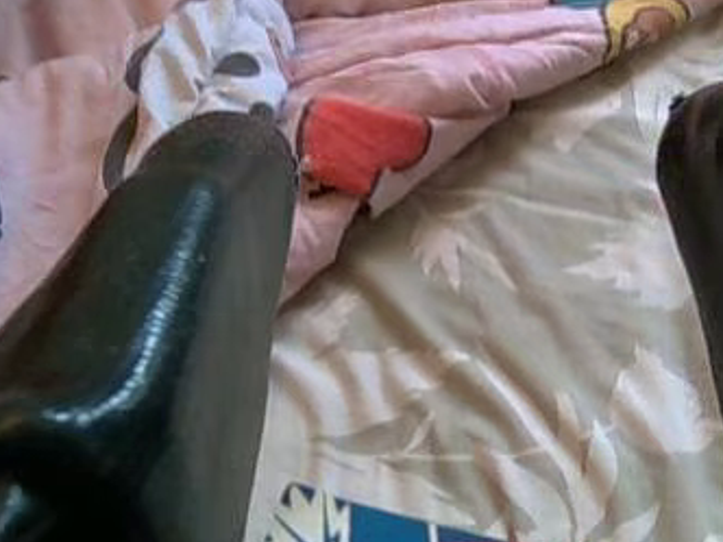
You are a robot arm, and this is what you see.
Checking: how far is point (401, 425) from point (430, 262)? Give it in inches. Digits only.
3.5
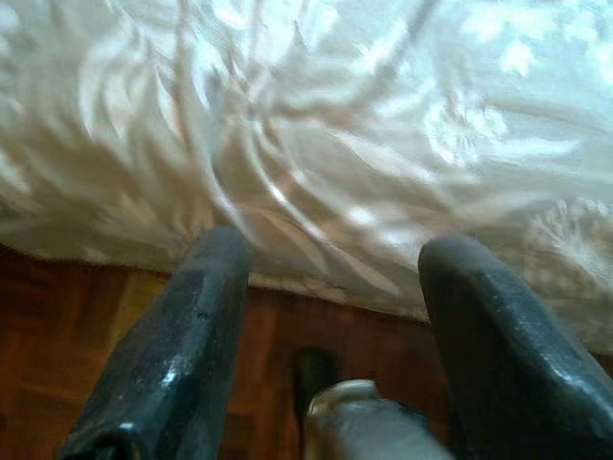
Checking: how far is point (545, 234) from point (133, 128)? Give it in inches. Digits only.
12.0
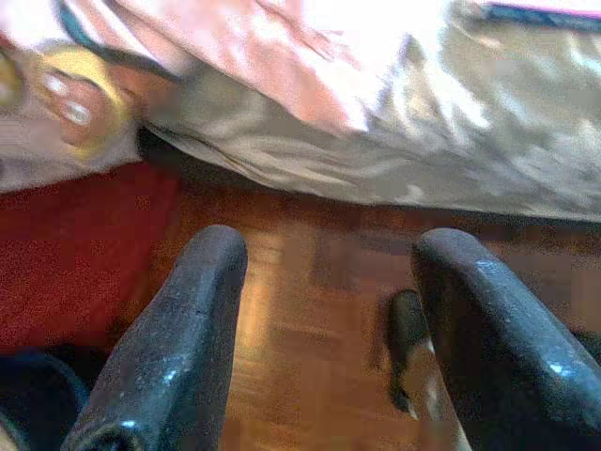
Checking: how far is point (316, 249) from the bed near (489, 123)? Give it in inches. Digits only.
16.0
